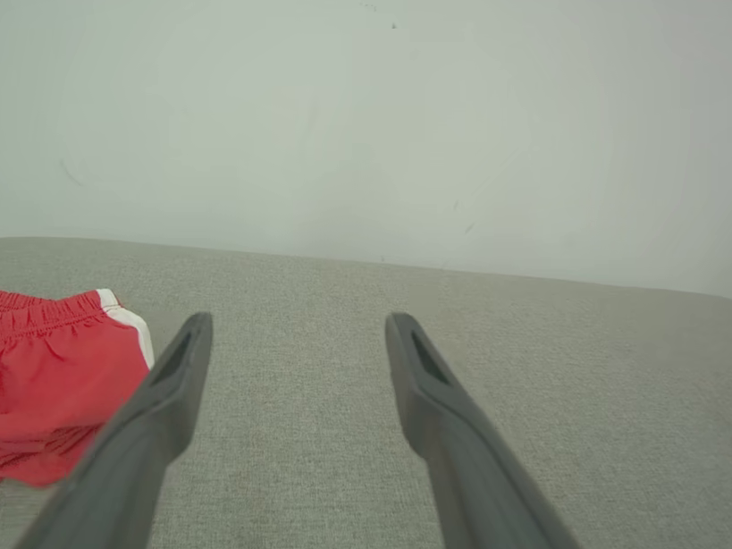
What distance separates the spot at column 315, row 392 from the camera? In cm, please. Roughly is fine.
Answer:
28 cm
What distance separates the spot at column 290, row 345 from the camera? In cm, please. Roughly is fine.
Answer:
32 cm
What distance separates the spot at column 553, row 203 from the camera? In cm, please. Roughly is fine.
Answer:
69 cm
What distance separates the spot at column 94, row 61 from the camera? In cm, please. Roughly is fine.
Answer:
46 cm
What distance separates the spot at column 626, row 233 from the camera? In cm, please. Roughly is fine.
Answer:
74 cm
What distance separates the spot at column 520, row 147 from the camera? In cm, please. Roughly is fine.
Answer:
63 cm
